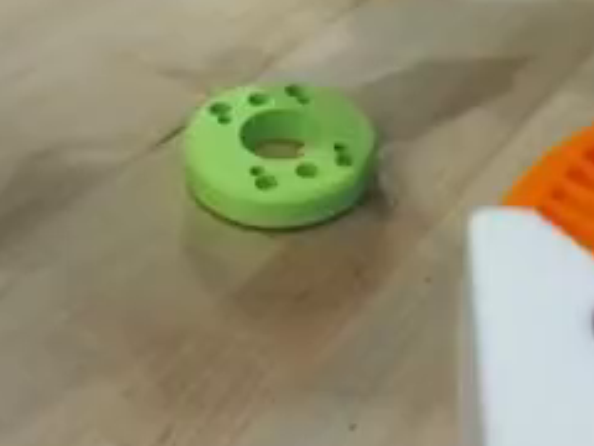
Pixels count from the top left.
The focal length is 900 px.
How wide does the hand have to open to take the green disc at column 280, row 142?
8.3 centimeters
